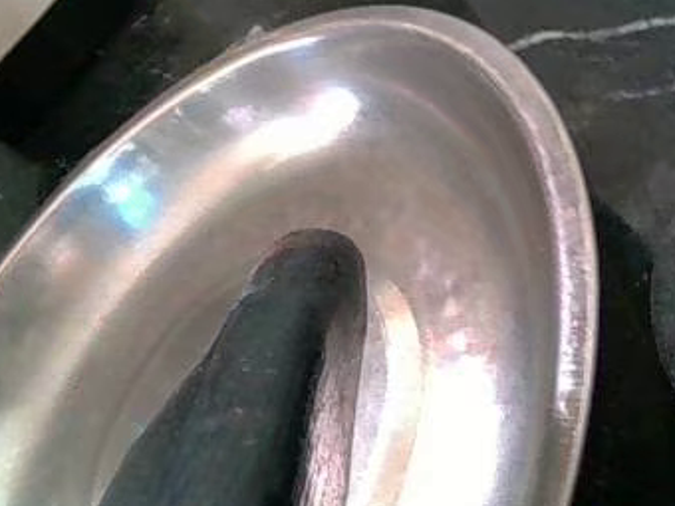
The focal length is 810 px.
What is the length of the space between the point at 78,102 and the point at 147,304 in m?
0.190

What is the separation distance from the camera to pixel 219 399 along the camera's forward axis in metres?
0.069

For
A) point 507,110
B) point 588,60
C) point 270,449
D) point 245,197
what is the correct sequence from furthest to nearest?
point 245,197 > point 588,60 > point 507,110 > point 270,449

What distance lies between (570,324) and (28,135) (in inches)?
13.82

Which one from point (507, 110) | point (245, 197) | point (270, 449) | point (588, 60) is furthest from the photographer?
point (245, 197)

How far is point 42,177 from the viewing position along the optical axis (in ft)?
1.116

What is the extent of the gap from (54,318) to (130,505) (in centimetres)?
18.9

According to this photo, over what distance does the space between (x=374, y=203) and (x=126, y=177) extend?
84 mm

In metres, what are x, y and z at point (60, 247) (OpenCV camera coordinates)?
(-0.080, -0.002, 0.242)

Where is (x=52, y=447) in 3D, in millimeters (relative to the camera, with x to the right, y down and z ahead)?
(-77, 53, 230)

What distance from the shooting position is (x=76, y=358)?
0.784 feet

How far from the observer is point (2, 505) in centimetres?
22.5

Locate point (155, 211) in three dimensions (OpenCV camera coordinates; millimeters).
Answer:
(-52, -12, 238)

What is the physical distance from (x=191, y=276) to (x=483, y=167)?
0.102m

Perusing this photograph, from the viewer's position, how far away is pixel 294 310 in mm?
80

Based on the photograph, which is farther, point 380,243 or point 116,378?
point 116,378

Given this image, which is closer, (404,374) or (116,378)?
(404,374)

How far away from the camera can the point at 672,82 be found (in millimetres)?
161

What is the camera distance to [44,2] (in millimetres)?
392

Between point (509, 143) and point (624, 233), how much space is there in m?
0.030

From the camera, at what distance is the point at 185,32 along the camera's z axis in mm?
359

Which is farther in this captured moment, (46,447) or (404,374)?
(46,447)

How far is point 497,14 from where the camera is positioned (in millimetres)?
217
